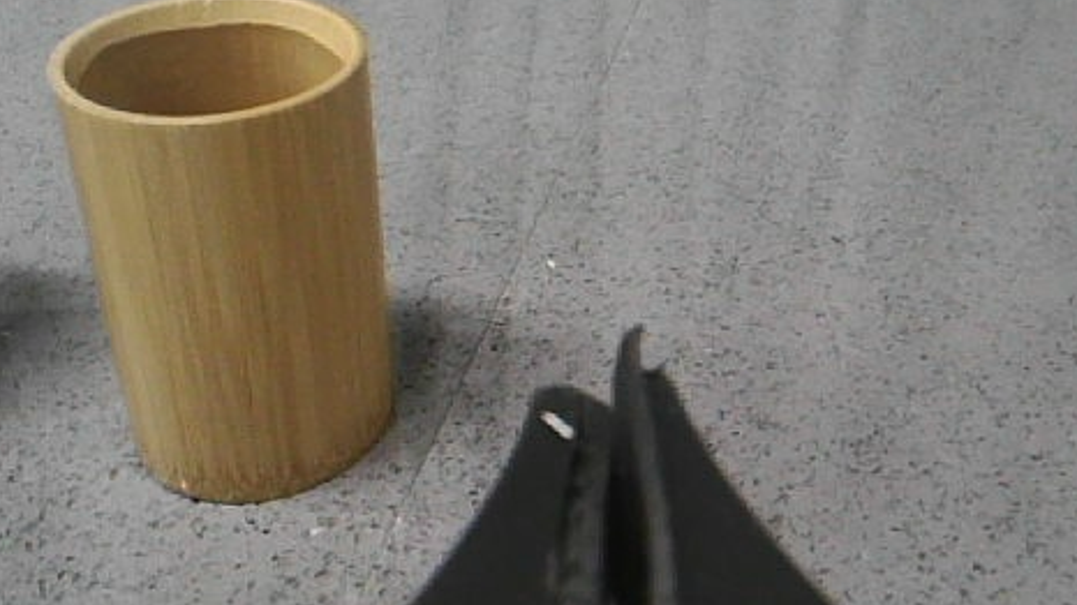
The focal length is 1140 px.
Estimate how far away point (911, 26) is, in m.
0.66
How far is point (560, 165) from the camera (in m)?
0.51
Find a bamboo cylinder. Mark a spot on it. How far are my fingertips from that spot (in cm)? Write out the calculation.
Where the fingertips would meet: at (613, 470), depth ≈ 11.7 cm
Bamboo cylinder: at (218, 128), depth ≈ 27.9 cm
Forward = object depth - fingertip depth = 27.9 - 11.7 = 16.2 cm
Right of the fingertips ≈ -9.3 cm
Down from the fingertips ≈ -3.9 cm
Distance = sqrt(forward^2 + right^2 + down^2) = sqrt(16.2^2 + (-9.3)^2 + (-3.9)^2) = 19.1 cm
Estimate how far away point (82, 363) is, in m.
0.39
